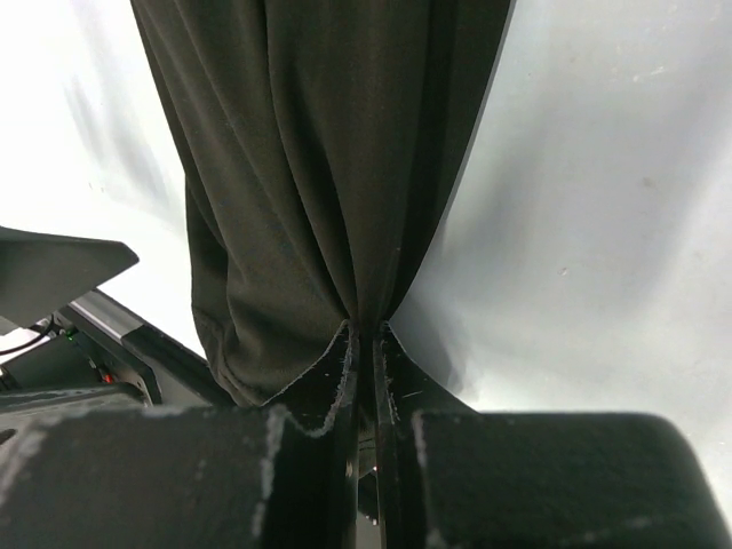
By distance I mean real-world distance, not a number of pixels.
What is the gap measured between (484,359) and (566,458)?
0.113m

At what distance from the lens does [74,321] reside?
38.5cm

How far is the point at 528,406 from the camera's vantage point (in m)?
0.139

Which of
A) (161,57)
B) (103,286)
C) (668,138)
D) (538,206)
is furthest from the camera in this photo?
(103,286)

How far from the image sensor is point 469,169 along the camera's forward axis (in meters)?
0.116

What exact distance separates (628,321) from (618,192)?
0.033 meters

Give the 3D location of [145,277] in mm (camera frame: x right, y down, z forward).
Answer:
(-143, 0, 282)

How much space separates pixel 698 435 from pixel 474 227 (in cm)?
7.7

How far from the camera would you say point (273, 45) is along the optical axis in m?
0.120

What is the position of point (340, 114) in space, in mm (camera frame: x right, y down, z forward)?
(-8, -43, 118)

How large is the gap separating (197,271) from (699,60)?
0.185 m

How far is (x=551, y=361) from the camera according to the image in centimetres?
12.7

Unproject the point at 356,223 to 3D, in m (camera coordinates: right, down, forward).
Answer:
(-0.004, -0.015, 0.126)

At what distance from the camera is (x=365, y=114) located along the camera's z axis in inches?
4.44

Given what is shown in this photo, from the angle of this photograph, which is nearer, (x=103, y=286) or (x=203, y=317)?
(x=203, y=317)

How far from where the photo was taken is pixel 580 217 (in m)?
0.105

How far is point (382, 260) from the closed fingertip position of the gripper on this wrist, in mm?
32

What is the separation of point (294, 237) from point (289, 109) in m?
0.040

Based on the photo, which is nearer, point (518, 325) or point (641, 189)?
point (641, 189)

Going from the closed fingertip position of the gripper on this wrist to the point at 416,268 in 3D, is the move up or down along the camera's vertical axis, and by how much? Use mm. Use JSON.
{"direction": "up", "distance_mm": 20}

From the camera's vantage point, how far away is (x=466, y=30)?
10.0 centimetres

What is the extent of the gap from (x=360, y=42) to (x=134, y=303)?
0.276 m

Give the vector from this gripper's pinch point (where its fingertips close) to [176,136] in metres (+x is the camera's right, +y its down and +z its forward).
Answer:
(-0.076, -0.072, 0.026)

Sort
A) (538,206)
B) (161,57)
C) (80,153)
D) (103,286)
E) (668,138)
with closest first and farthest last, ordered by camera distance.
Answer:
(668,138) → (538,206) → (161,57) → (80,153) → (103,286)

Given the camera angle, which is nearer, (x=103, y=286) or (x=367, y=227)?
(x=367, y=227)

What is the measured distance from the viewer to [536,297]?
0.122 metres

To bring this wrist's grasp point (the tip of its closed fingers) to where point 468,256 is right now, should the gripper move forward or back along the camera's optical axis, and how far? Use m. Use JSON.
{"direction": "back", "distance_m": 0.020}
